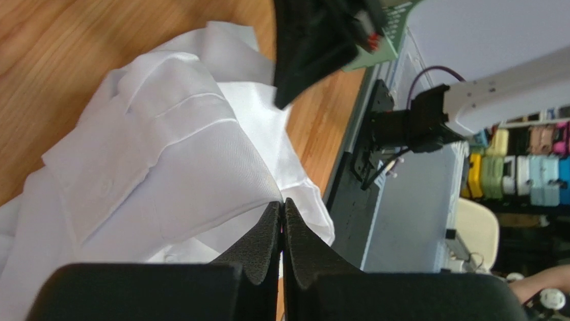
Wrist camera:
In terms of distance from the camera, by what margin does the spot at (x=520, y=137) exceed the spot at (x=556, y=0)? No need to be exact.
3262 millimeters, approximately.

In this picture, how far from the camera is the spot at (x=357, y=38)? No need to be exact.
Somewhere near 245 millimeters.

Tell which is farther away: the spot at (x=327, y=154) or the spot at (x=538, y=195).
The spot at (x=538, y=195), it's more distant.

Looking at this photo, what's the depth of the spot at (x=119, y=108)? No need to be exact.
Approximately 202 millimeters.

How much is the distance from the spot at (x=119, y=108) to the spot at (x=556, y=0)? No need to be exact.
That's roughly 754 millimeters.

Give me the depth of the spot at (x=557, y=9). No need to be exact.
609 millimeters from the camera.

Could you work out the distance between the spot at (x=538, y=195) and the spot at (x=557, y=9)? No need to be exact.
I'd say 3711 millimeters.

